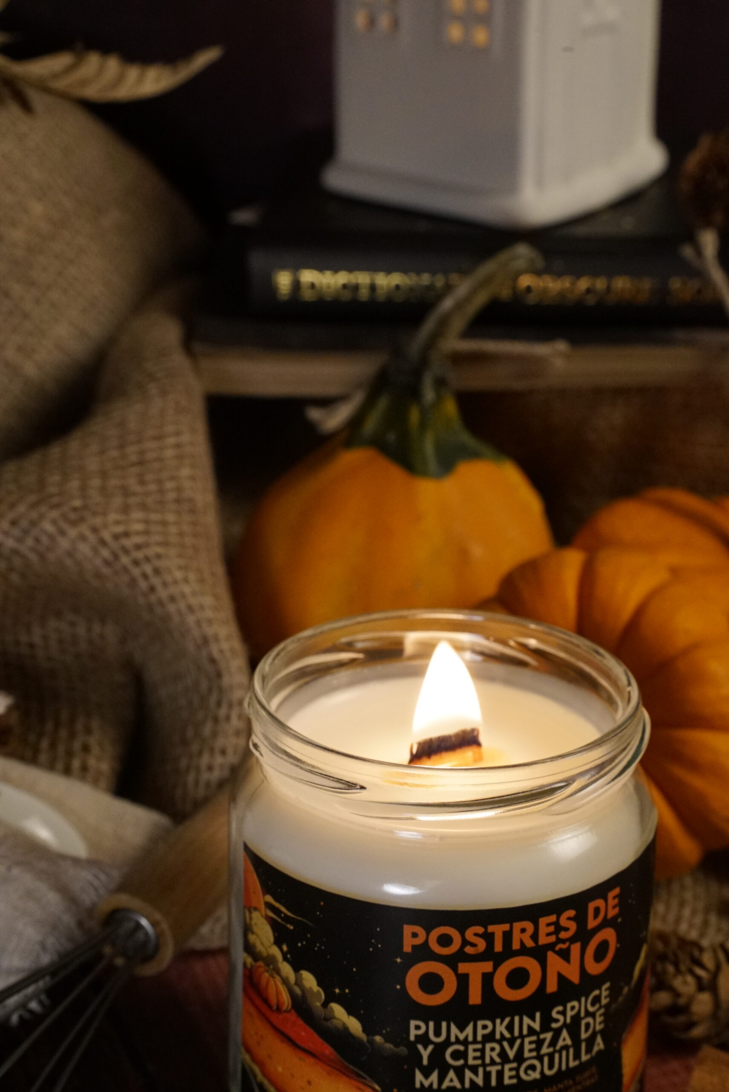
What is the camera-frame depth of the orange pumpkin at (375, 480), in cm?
55.8
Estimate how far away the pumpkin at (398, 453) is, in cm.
55.8
